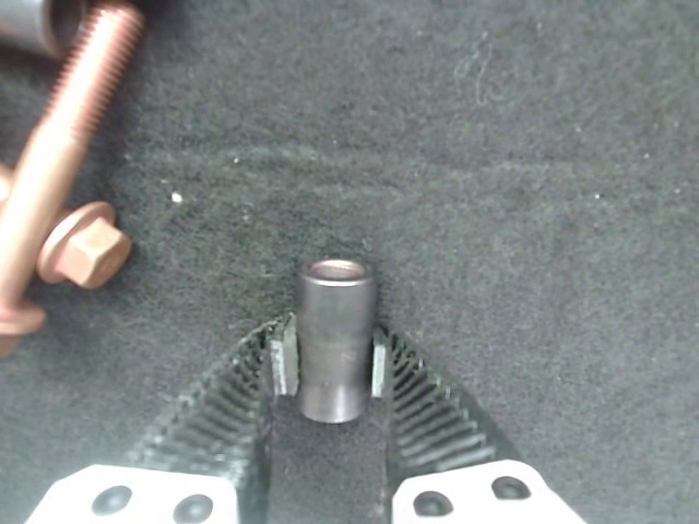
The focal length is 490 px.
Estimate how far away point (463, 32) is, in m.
0.098
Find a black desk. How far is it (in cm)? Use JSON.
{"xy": [524, 163], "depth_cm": 10.6}
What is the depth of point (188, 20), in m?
0.100
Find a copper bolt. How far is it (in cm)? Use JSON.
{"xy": [61, 143], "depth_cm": 9.5}
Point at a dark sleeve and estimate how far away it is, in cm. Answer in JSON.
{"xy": [335, 296], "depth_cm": 10.3}
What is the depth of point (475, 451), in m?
0.082
